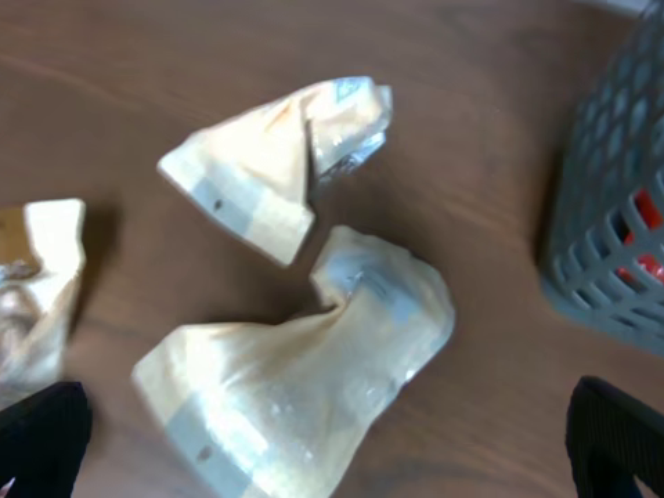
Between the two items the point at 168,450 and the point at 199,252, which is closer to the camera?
the point at 168,450

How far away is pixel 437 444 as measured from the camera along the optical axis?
31.8cm

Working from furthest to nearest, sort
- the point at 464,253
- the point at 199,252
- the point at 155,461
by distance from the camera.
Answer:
1. the point at 464,253
2. the point at 199,252
3. the point at 155,461

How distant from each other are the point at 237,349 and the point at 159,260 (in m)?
0.115

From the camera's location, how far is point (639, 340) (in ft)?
1.142

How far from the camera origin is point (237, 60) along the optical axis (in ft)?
1.440

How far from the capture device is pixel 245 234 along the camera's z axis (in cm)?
34.5

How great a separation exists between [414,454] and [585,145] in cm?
26.2

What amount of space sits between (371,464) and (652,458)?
0.259 metres

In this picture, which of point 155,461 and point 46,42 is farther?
point 46,42

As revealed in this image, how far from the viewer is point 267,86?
1.408ft

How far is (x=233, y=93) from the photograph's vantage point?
42.1cm

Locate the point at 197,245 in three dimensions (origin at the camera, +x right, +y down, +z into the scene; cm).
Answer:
(-10.9, -0.3, 35.5)

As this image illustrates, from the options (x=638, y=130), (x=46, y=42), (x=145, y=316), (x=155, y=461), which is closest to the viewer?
(x=638, y=130)

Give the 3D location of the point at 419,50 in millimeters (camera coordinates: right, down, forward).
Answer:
(90, -205, 471)

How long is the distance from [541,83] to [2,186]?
0.516 m

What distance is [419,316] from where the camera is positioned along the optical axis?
0.313 meters

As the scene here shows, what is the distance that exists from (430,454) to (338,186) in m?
0.221

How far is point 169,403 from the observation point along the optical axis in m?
0.268

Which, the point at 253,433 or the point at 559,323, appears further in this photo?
the point at 559,323

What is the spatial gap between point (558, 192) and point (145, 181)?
0.347 meters

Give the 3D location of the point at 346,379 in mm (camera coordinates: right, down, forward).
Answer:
(9, 88, 302)

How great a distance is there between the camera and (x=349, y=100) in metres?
0.378
